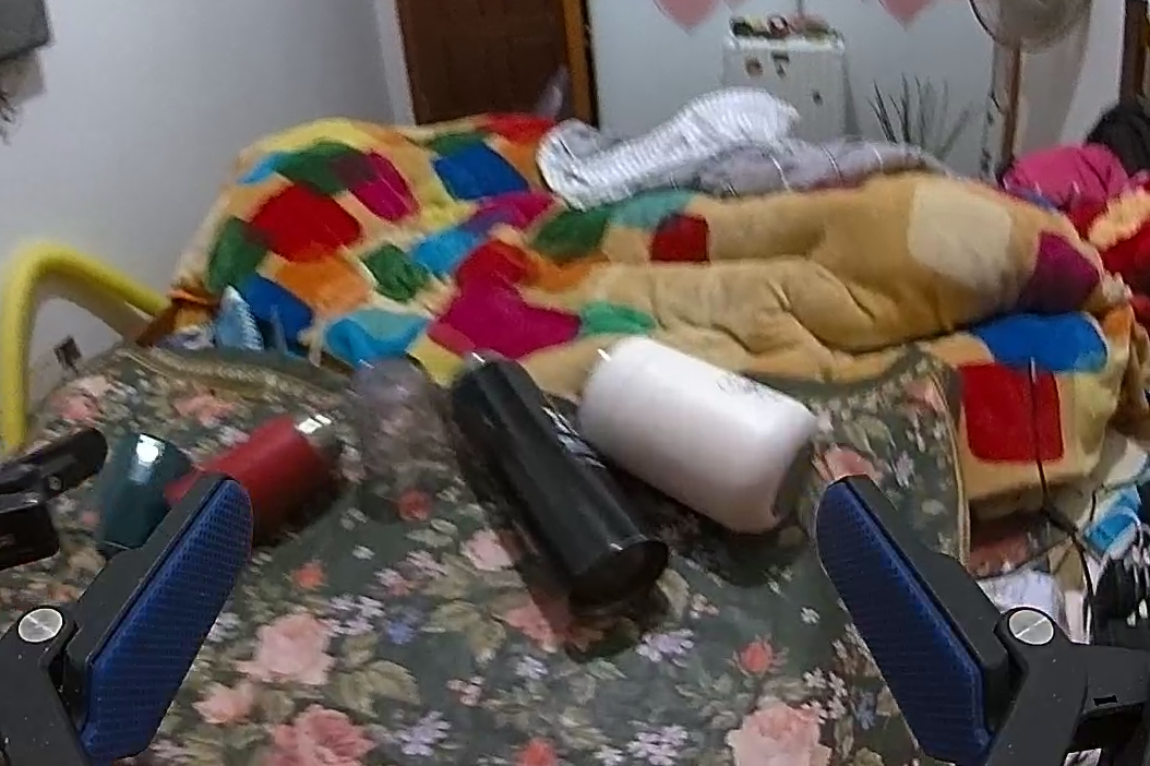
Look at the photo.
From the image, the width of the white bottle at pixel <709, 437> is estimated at 7.8cm.
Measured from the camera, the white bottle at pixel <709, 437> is 35.1cm away.
